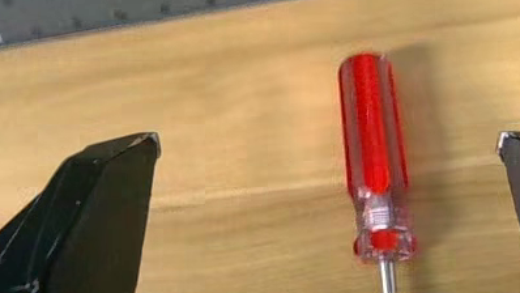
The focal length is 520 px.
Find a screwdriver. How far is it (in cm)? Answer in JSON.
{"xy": [374, 152], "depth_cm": 19.9}
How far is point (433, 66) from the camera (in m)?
0.224
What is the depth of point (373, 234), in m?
0.184
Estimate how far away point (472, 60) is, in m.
0.222
